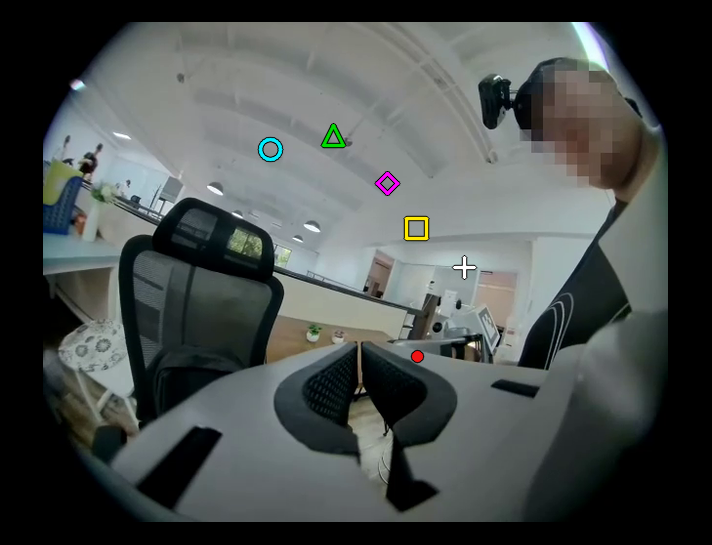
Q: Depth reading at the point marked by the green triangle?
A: 2.26 metres
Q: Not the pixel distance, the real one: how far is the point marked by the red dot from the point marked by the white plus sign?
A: 4.25 metres
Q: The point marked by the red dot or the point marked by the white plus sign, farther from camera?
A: The point marked by the white plus sign
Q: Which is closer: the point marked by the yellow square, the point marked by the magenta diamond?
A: The point marked by the yellow square
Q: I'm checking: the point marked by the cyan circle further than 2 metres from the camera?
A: Yes
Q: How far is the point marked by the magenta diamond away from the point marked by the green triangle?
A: 1.59 metres
